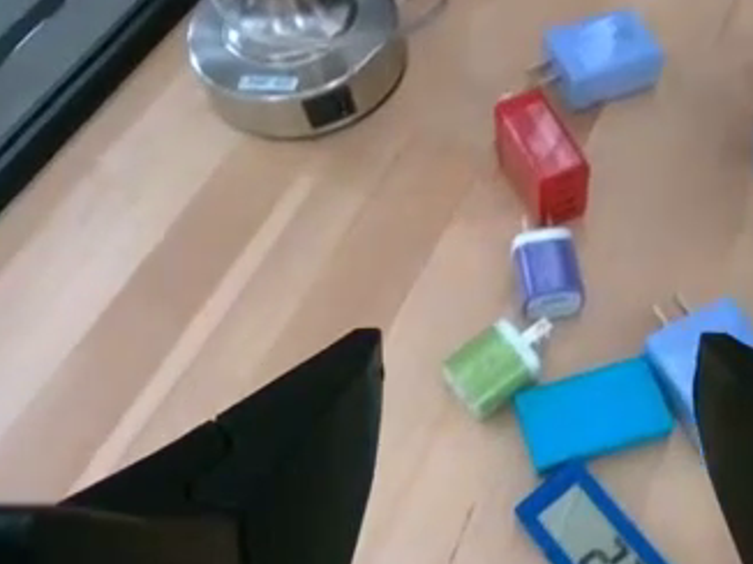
6.2 cm wide hole, the green plug at x=495, y=366 pass or not
Options: Yes | No
Yes
At what distance from the camera does the green plug at x=495, y=366 appear?
Options: 16 cm | 32 cm
32 cm
